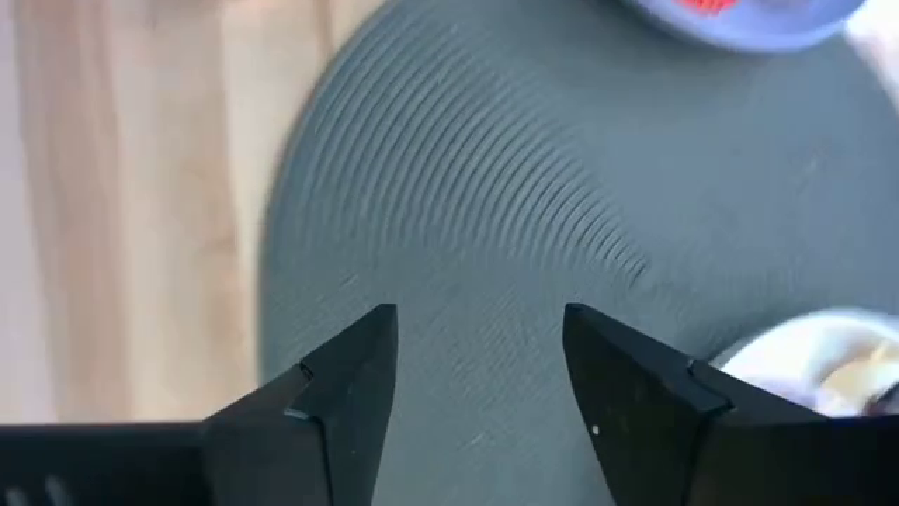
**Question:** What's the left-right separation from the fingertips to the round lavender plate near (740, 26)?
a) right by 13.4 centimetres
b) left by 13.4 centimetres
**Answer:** a)

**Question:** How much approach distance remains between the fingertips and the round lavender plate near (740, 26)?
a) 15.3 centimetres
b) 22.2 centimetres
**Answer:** a)

